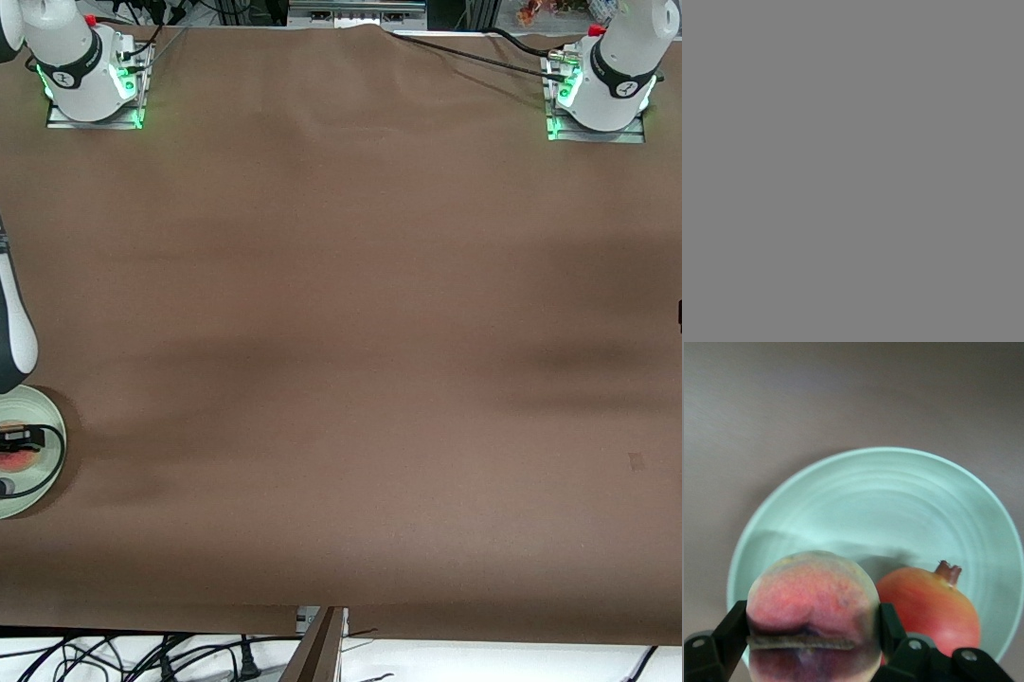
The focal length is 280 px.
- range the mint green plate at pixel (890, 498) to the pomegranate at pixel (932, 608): 0.087 metres.
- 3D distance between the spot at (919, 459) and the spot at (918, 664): 0.141 metres.
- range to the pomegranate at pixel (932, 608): 0.184 metres.
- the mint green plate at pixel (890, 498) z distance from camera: 0.223 metres.
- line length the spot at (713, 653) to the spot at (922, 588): 0.136 metres.
